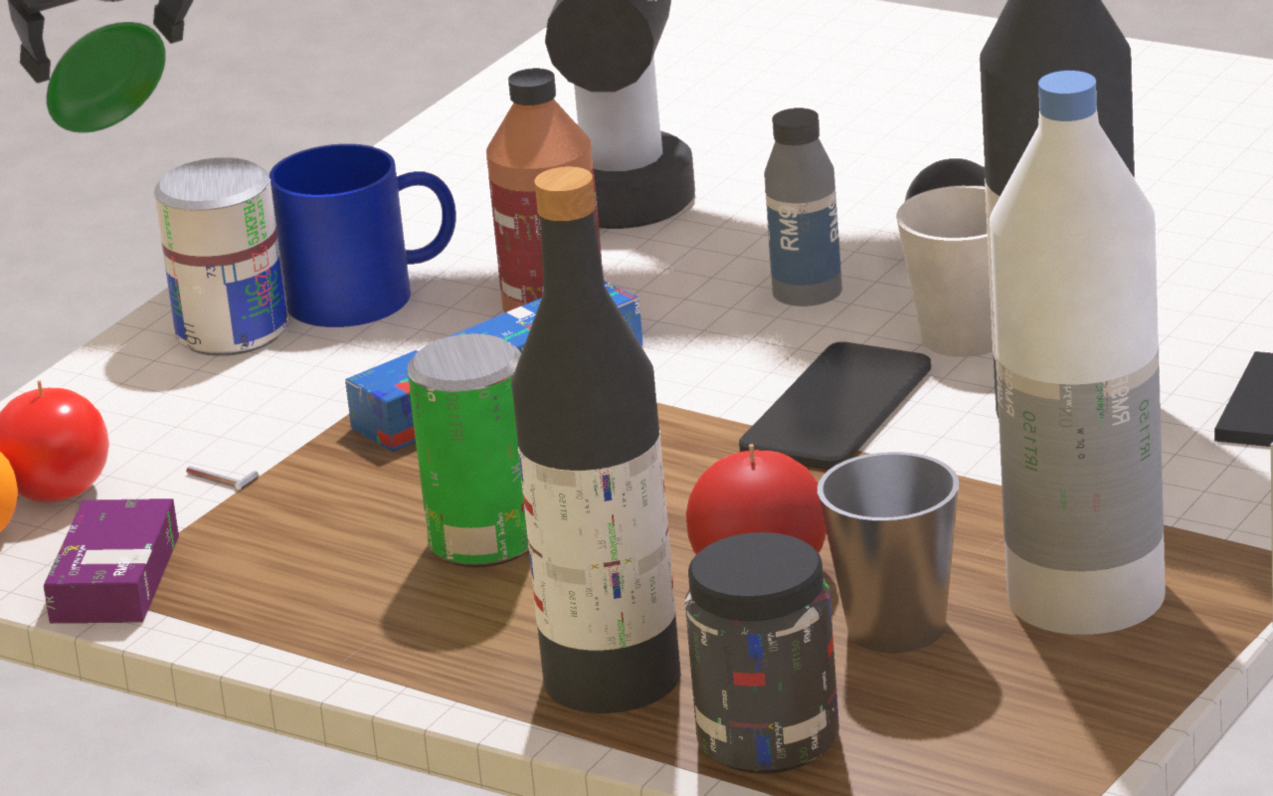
For the cup located at <891, 546> and the can located at <222, 256>, which is farther from the camera?
=> the can
For the spot at pixel <754, 115> and the bottle located at <1078, 375>, which is farther from the camera?
=> the spot at pixel <754, 115>
For the spot at pixel <438, 178> and the spot at pixel <692, 735>, which is farther from the camera?
=> the spot at pixel <438, 178>
For the mug located at <348, 233> and the spot at pixel <248, 100>, which is farther from the camera?
=> the spot at pixel <248, 100>
For the spot at pixel <234, 330> and the spot at pixel <26, 155>, which is farther from the camera?
=> the spot at pixel <26, 155>
